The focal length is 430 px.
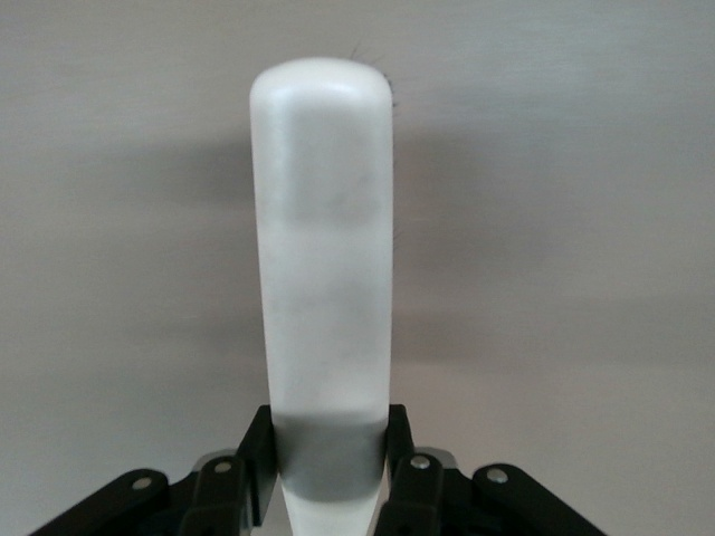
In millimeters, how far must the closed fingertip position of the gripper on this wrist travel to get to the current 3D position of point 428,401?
96

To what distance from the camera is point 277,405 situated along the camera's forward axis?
5.14 inches

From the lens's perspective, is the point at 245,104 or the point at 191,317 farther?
the point at 191,317

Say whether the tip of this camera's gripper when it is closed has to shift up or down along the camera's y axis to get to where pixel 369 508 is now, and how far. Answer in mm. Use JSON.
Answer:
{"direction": "down", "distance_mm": 20}

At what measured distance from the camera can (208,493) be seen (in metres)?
0.104

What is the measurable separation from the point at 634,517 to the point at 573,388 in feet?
0.331

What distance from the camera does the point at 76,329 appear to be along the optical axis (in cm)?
26.6

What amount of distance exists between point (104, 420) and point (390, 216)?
27.4 cm

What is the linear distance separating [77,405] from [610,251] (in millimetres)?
336

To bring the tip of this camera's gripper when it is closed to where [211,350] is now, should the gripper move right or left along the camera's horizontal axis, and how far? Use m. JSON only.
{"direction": "left", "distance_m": 0.078}

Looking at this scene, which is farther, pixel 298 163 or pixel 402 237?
pixel 402 237

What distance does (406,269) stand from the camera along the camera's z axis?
0.217 meters

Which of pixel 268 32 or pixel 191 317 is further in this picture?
pixel 191 317

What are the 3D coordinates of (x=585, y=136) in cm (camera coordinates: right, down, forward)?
(10.0, -5.9, 18.9)

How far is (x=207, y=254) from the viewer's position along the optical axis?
23.6 cm

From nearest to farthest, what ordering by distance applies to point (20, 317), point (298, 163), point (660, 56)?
point (298, 163) → point (660, 56) → point (20, 317)

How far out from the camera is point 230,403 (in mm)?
269

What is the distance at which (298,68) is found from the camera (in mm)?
103

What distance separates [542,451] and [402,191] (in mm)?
172

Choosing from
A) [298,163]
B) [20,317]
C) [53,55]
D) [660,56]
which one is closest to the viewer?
[298,163]

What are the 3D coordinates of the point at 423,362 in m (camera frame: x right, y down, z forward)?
(0.035, 0.050, 0.235)

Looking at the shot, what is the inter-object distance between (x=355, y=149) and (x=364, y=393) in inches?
2.74

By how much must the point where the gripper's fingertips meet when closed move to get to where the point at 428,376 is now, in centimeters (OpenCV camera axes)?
(4.8, -0.1, 7.5)

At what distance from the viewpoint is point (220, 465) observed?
116 millimetres

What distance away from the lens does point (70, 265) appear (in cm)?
25.1

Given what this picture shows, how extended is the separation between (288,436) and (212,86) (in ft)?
0.537

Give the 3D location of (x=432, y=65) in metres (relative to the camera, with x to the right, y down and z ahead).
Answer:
(0.032, -0.089, 0.188)
